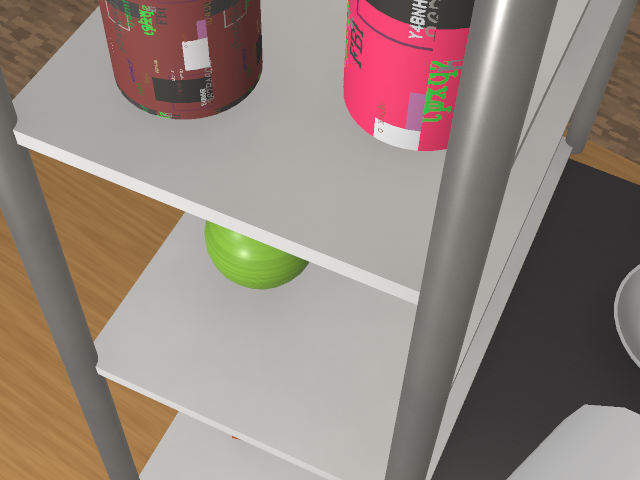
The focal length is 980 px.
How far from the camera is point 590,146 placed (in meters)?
0.984

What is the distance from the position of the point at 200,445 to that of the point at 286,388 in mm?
228

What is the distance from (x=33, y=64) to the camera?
2.008 m

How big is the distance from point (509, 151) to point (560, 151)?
2.325ft

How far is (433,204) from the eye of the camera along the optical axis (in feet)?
1.294

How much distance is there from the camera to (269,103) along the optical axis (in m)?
0.425

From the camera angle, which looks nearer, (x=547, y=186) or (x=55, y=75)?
(x=55, y=75)

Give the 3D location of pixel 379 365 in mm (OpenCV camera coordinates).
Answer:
(36, 75, 587)

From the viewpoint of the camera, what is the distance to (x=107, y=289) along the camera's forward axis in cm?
87.3

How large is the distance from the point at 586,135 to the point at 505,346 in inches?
9.63

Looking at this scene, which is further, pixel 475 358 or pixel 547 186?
pixel 547 186

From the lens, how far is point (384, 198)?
15.58 inches

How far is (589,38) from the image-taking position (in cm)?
75.8

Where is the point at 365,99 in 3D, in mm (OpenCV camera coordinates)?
(18, -57, 395)

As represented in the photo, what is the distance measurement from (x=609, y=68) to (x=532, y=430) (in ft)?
1.091

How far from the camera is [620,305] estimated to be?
836 millimetres

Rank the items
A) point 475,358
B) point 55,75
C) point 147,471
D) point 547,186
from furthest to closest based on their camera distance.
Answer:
point 547,186
point 475,358
point 147,471
point 55,75

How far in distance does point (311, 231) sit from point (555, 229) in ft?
1.904

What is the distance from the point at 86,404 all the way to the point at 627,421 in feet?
1.188

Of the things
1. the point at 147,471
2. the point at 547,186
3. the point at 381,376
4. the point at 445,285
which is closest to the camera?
the point at 445,285

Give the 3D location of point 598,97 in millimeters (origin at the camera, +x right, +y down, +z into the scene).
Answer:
(259, -133, 912)

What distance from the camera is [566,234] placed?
91.7cm

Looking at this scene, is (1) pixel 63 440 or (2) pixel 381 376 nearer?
(2) pixel 381 376
